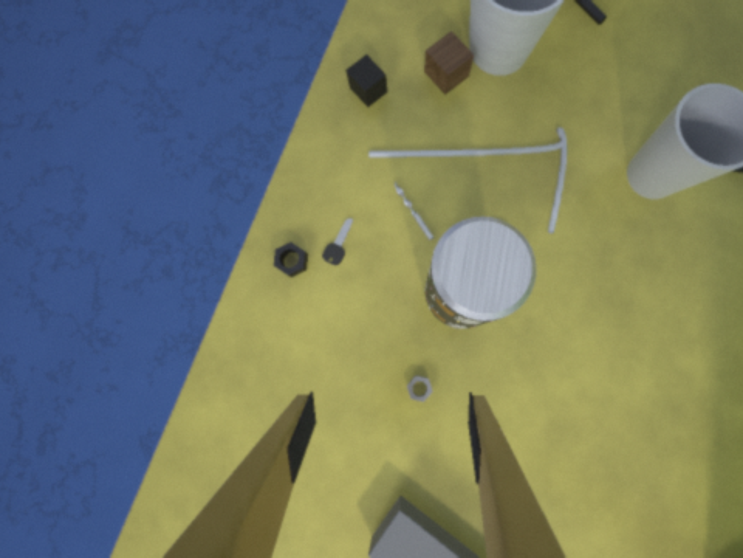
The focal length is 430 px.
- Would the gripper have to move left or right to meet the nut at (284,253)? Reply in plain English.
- To line up with the nut at (284,253), the gripper must shift left.
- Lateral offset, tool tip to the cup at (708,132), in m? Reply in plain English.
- Measured sideways from the fingers, the position of the cup at (708,132) is 0.247 meters to the right.
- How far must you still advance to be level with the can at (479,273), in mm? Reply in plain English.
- Counting only the direction the gripper points, the can at (479,273) is ahead of the jaw tips by 144 millimeters.
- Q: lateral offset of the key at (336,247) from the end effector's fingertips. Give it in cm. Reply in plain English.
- The arm's lateral step to align the jaws with the key at (336,247) is 7.0 centimeters to the left.
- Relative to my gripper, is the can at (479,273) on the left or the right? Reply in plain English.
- To center on the can at (479,273), the arm must translate right.
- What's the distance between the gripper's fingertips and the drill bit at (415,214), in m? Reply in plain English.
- The Euclidean distance from the gripper fingertips to the drill bit at (415,214) is 0.280 meters.
